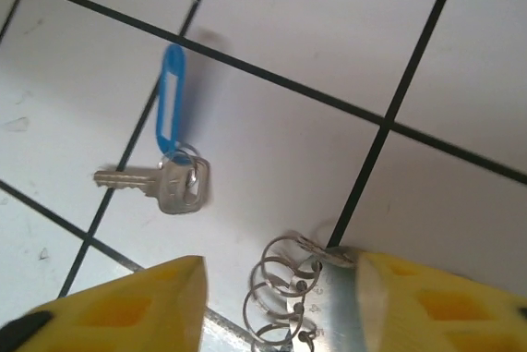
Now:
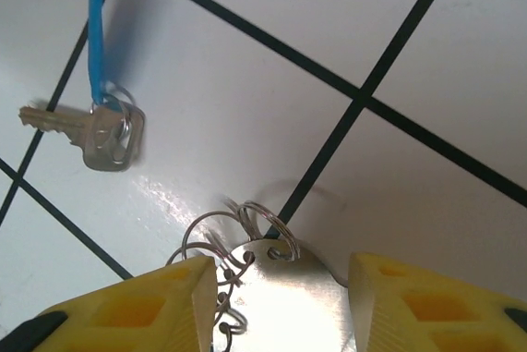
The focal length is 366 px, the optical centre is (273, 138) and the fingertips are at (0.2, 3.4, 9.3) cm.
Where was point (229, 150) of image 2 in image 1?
[285, 183]
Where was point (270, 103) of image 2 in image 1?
[314, 139]
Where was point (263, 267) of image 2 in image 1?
[330, 274]
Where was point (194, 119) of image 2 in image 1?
[252, 161]
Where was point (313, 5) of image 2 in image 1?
[337, 61]
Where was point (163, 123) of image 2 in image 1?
[225, 169]
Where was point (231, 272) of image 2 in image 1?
[303, 283]
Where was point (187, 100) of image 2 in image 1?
[245, 146]
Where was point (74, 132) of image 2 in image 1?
[147, 186]
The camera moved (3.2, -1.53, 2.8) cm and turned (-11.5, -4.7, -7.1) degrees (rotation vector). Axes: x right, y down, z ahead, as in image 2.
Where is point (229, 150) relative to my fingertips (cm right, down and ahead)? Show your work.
In image 1: (285, 183)
Lens distortion: small
Without the rotation = (285, 183) rotated by (11.5, 4.7, 7.1) degrees = (314, 112)
Disparity in x = 314 - 229 = 85 px
Pixels from centre = 314 - 273 = 41 px
Depth = (focal length * move right - pixels from centre * move ahead) / disparity = (366 * 3.2 - 41 * 2.8) / 85 = (1171.2 - 114.8) / 85 = 1056.4 / 85 = 12.4 cm
Right of the camera = (x - centre x) * depth / focal length = (229 - 273) * 12.4 / 366 = -1.5 cm
Down from the camera = (y - centre y) * depth / focal length = (150 - 138) * 12.4 / 366 = 0.4 cm
From the fingertips = (right, down, depth) - fingertips = (-1.5, 0.4, 12.4) - (0.2, 3.4, 9.3) = (-1.7, -3.0, 3.1) cm
Would closing now pinch that exact spot? no
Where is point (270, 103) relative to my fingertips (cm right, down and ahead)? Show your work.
In image 1: (314, 139)
Lens distortion: small
Without the rotation = (314, 139) rotated by (11.5, 4.7, 7.1) degrees = (350, 71)
Disparity in x = 350 - 270 = 80 px
Pixels from centre = 350 - 273 = 77 px
Depth = (focal length * move right - pixels from centre * move ahead) / disparity = (366 * 3.2 - 77 * 2.8) / 80 = (1171.2 - 215.6) / 80 = 955.6 / 80 = 11.9 cm
Right of the camera = (x - centre x) * depth / focal length = (270 - 273) * 11.9 / 366 = -0.1 cm
Down from the camera = (y - centre y) * depth / focal length = (103 - 138) * 11.9 / 366 = -1.1 cm
From the fingertips = (right, down, depth) - fingertips = (-0.1, -1.1, 11.9) - (0.2, 3.4, 9.3) = (-0.3, -4.5, 2.6) cm
Would closing now pinch that exact spot? no
